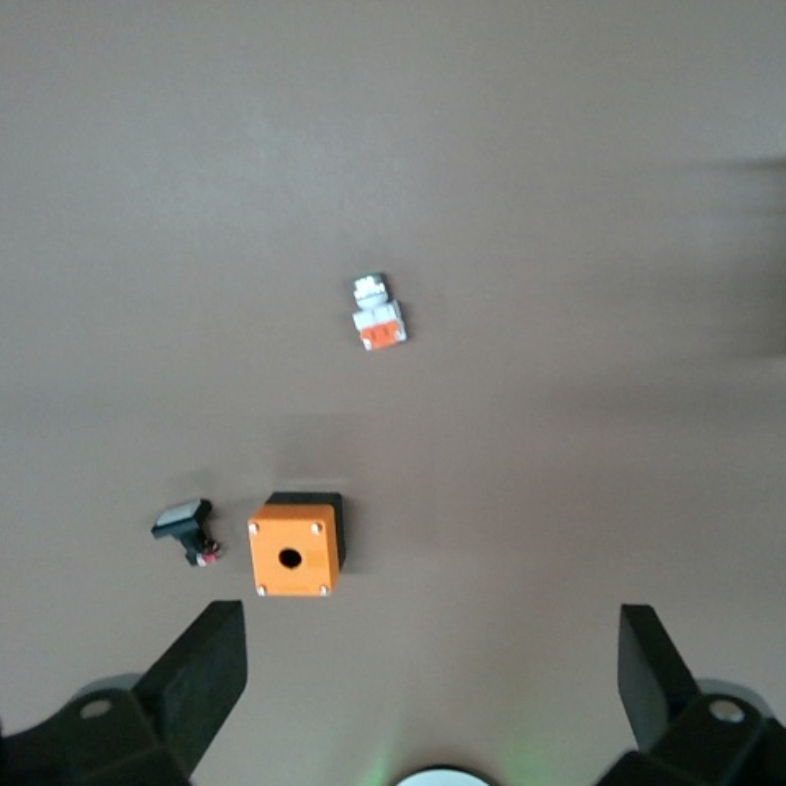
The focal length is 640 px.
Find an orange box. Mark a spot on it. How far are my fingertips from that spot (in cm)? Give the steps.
Where the fingertips would meet: pixel (432, 640), depth ≈ 16.4 cm
Orange box: pixel (297, 544), depth ≈ 57.5 cm
Ahead = object depth − fingertip depth = 57.5 − 16.4 = 41.1 cm
Right of the fingertips ≈ -14.8 cm
Down from the fingertips ≈ 6.9 cm
Straight-line distance = √(ahead² + right² + down²) = √(41.1² + (-14.8)² + 6.9²) = 44.2 cm
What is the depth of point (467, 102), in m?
0.528
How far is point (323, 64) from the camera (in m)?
0.524
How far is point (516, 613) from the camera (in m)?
0.659
